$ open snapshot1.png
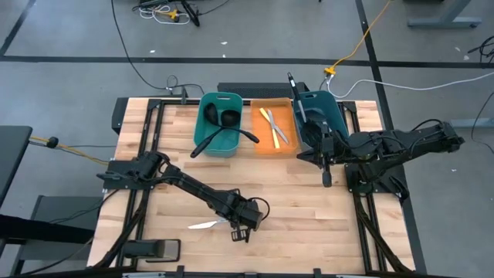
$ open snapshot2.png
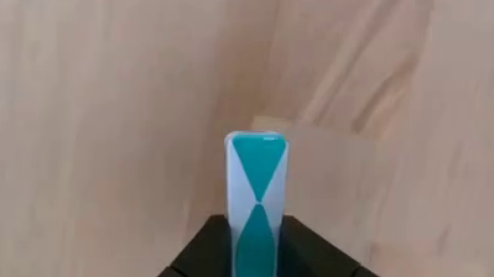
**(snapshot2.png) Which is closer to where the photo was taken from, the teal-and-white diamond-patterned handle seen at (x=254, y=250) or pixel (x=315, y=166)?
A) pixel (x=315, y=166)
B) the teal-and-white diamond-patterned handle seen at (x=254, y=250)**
B) the teal-and-white diamond-patterned handle seen at (x=254, y=250)

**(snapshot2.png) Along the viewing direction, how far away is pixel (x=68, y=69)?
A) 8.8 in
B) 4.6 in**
B) 4.6 in

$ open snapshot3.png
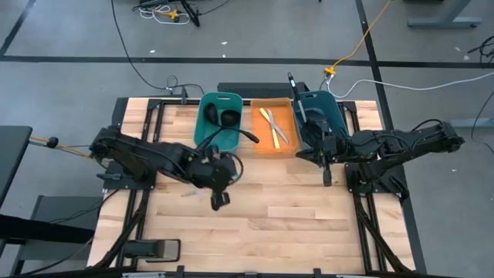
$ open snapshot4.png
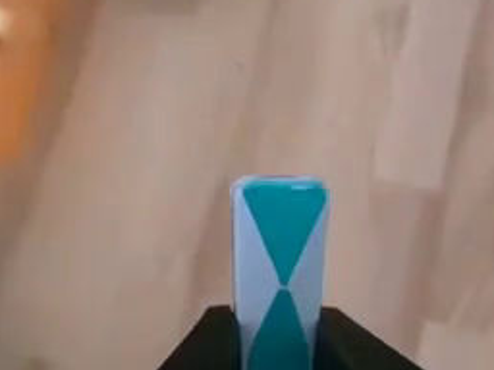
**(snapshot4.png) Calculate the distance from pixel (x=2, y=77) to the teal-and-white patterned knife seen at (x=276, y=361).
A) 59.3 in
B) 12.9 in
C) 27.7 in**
B) 12.9 in

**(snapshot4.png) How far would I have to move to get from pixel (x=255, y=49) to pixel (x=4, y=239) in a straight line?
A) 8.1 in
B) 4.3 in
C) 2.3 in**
A) 8.1 in

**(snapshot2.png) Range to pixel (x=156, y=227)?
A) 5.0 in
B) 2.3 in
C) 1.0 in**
A) 5.0 in

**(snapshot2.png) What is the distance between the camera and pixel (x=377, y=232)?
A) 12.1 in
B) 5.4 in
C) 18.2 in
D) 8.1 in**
B) 5.4 in

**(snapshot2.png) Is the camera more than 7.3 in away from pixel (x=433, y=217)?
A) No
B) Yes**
A) No

